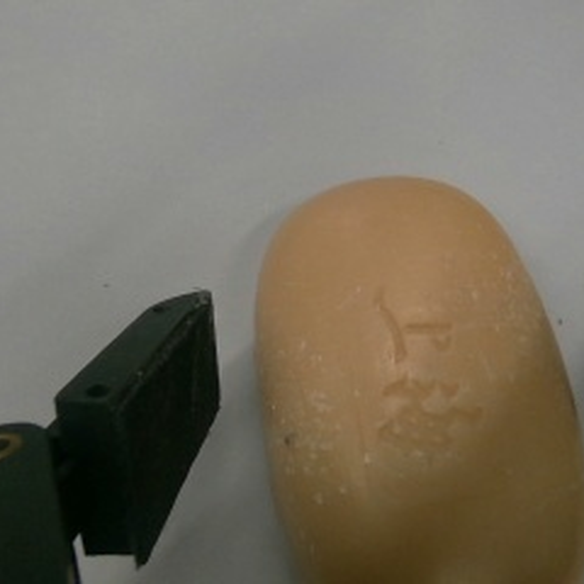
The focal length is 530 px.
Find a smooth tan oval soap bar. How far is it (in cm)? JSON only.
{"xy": [427, 451], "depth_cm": 8.5}
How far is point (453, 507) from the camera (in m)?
0.083
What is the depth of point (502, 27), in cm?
15.4
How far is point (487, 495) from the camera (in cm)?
8.4
